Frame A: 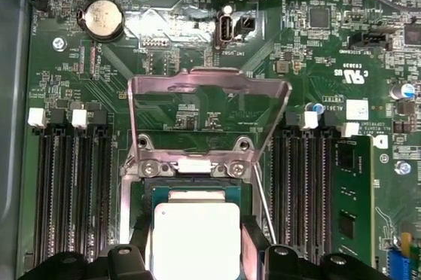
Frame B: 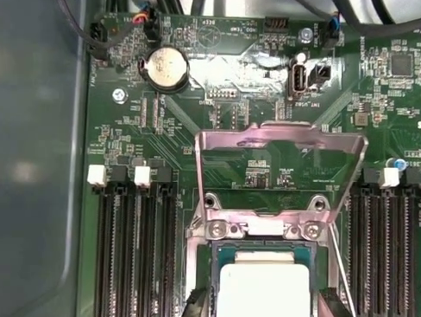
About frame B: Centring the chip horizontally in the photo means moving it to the left.
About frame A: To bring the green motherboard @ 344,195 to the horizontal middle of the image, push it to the left.
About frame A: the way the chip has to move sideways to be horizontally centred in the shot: left.
